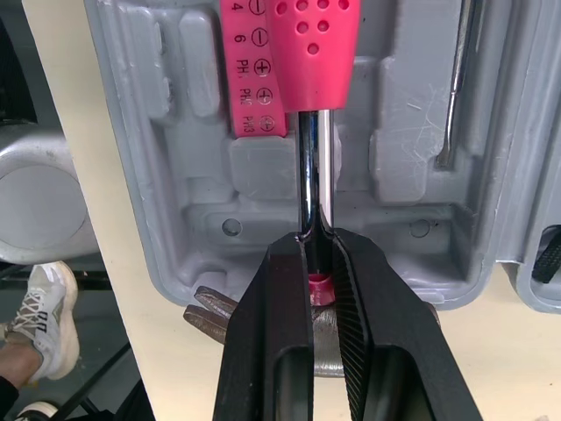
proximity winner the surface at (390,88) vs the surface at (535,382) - The surface at (390,88)
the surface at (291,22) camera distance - 7.3 centimeters
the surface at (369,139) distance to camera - 10.8 centimeters
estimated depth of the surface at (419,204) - 11.8 centimeters
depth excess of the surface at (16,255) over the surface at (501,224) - 10.4 centimeters
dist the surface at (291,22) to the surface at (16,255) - 23.0 centimeters
